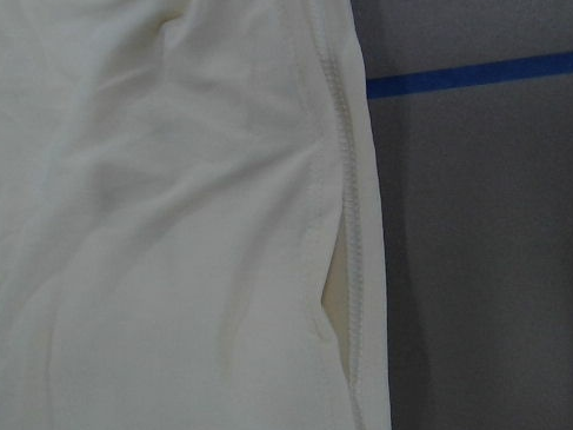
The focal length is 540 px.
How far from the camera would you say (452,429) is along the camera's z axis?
0.26 metres

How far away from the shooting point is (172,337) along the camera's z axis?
29.0 cm

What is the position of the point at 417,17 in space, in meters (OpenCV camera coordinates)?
(0.065, -0.099, 0.272)

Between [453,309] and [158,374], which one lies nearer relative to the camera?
[453,309]

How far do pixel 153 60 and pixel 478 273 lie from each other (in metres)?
0.20

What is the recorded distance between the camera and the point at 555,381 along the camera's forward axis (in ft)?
0.83

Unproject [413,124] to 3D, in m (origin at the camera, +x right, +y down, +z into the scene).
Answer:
(0.063, -0.045, 0.271)

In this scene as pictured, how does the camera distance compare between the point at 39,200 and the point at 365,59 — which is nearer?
the point at 365,59

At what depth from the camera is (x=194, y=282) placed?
0.946 ft

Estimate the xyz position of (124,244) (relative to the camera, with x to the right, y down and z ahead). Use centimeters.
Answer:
(-8.9, 1.6, 29.7)

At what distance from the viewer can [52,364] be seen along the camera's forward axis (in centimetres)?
30.1

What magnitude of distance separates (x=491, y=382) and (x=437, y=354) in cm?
2.7

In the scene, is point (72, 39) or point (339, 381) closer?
point (339, 381)

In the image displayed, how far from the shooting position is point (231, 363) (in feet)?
0.93

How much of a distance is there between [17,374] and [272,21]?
242 mm

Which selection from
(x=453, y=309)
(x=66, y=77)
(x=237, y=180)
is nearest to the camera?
(x=453, y=309)

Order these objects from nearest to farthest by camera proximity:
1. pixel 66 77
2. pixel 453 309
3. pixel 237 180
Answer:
pixel 453 309 < pixel 237 180 < pixel 66 77

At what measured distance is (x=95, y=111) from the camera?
0.30m

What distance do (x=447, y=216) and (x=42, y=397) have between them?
0.24 metres

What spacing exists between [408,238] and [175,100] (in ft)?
0.47

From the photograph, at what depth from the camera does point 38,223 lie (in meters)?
0.31

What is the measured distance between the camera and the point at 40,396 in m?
0.30

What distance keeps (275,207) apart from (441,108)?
9.6cm
